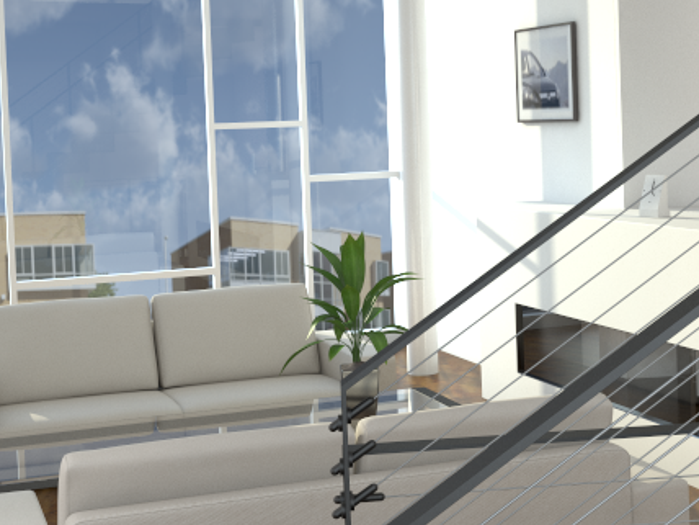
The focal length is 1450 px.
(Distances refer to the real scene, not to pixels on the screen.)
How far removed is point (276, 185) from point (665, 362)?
10.9ft

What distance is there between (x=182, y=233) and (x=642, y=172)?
2.84 m

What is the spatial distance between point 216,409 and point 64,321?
0.79 meters

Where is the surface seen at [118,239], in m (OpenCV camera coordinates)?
(-1.16, -0.12, 7.52)

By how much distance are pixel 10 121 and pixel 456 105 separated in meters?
2.19

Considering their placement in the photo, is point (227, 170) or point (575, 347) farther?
point (227, 170)

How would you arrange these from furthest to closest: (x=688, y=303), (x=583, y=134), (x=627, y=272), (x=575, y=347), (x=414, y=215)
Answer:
1. (x=414, y=215)
2. (x=583, y=134)
3. (x=575, y=347)
4. (x=627, y=272)
5. (x=688, y=303)

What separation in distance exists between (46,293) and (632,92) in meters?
3.29

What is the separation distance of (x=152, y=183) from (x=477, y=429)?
4.47 meters

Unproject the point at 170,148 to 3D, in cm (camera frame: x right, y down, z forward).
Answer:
(-91, -59, 756)

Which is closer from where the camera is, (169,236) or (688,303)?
(688,303)

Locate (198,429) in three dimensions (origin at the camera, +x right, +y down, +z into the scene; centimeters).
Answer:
(-46, 52, 464)

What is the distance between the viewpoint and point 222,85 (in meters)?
7.61

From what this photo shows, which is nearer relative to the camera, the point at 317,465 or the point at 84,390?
the point at 317,465

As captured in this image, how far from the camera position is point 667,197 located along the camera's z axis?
511cm

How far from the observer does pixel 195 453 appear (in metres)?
3.15

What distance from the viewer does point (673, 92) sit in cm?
559

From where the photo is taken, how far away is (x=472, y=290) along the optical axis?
7.27ft

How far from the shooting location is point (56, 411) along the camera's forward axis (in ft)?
17.4

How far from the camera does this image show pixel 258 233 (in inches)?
305

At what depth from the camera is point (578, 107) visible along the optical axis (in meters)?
5.93

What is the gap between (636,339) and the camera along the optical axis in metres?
1.39

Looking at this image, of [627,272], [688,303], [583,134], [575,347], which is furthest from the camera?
[583,134]
